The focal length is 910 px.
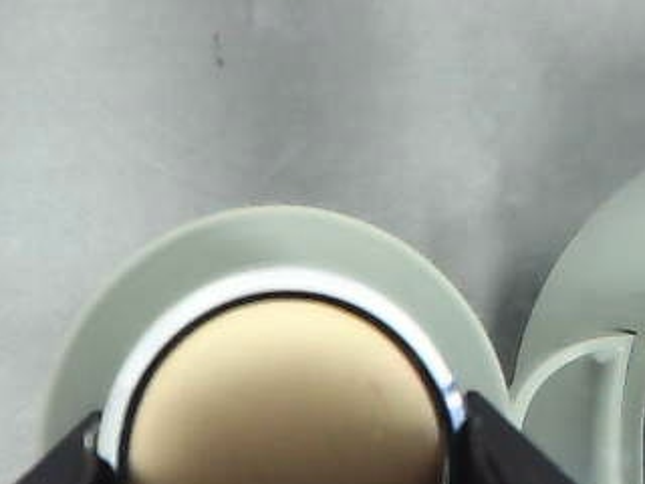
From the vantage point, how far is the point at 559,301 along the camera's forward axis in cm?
33.6

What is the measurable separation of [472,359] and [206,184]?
28.6cm

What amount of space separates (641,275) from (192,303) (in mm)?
209

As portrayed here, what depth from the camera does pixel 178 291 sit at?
11.9cm

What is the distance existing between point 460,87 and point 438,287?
30.2 cm

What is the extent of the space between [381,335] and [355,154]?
29.7 centimetres

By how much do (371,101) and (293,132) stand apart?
0.038 meters

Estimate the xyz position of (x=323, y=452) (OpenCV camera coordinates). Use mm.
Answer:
(0, 25, 108)

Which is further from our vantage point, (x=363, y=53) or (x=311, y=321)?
(x=363, y=53)

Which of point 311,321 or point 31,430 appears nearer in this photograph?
point 311,321

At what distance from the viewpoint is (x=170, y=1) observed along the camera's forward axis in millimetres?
407

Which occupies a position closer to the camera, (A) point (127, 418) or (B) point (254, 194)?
(A) point (127, 418)

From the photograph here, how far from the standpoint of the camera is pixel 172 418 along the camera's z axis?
108 millimetres

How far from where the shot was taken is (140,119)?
39.9cm

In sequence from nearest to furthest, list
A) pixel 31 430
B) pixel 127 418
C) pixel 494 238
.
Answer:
pixel 127 418 < pixel 31 430 < pixel 494 238

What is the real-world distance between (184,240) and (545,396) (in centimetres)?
20.1

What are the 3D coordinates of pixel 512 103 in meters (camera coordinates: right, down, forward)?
(0.086, -0.062, 0.413)

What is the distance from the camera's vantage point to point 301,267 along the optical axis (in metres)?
0.117

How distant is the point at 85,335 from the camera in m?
0.124

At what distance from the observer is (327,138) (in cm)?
40.4

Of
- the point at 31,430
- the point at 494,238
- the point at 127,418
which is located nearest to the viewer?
the point at 127,418

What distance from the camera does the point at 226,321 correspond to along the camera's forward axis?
11.0 centimetres

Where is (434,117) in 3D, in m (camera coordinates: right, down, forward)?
(0.050, -0.056, 0.409)
